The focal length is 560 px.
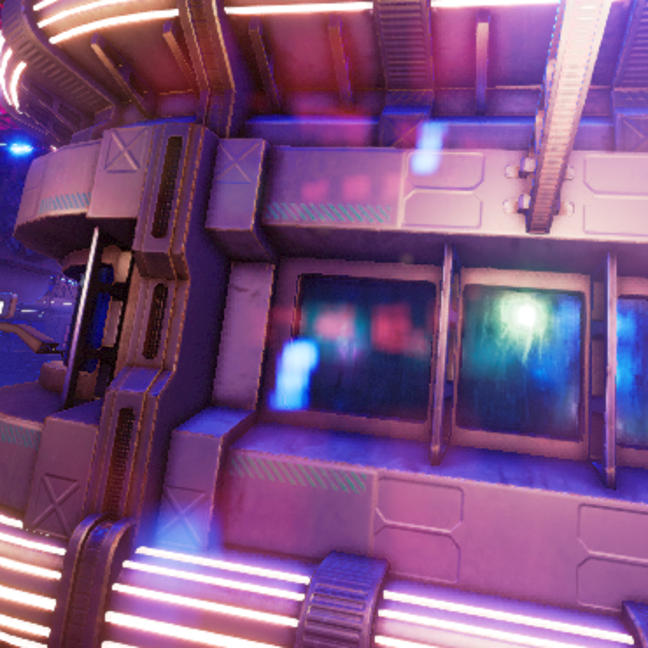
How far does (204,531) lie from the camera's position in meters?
4.18

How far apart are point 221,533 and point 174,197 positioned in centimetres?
243

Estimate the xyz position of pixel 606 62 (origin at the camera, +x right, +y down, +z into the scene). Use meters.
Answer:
(2.21, -2.04, 3.96)

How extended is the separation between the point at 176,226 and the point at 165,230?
0.11m

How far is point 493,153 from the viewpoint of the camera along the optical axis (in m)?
3.95

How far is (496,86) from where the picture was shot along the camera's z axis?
4415 mm

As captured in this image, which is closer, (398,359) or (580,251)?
(580,251)

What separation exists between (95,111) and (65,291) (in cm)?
4961

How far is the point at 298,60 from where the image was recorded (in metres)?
4.61

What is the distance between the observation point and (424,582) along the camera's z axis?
12.7 ft

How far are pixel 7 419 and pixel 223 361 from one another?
1764 mm

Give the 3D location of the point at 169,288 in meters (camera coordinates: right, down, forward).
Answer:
(-1.14, -0.30, 4.28)

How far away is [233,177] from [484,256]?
2057mm

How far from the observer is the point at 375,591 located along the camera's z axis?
3.52m

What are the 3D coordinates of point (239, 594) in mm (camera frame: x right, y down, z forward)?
(-489, 1593, 3708)

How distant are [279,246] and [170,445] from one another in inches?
68.0

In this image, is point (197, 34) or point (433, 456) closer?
point (433, 456)

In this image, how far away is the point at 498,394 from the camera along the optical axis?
451 cm

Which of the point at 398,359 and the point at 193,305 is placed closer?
the point at 193,305

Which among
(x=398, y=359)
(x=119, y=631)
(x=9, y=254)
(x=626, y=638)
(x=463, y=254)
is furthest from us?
(x=9, y=254)

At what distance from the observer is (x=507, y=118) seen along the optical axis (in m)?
4.33

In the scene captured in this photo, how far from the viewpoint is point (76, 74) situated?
5.40 m

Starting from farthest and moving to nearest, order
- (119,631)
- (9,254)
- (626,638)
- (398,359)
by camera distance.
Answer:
(9,254), (398,359), (119,631), (626,638)
